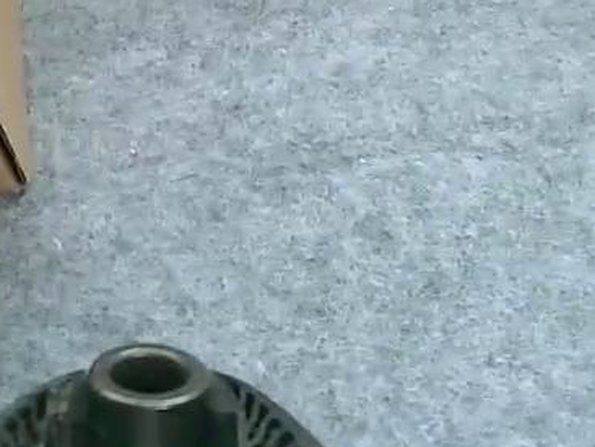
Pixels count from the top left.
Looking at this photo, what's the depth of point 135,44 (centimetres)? The depth is 22.6 centimetres.
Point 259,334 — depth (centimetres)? 19.2 centimetres or so.
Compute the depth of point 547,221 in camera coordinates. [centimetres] The depth is 21.1 centimetres.
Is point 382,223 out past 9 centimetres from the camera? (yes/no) yes
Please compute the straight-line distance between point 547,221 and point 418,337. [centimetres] My estimate is 5.1 centimetres.
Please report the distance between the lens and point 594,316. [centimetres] Estimated at 20.0 centimetres.
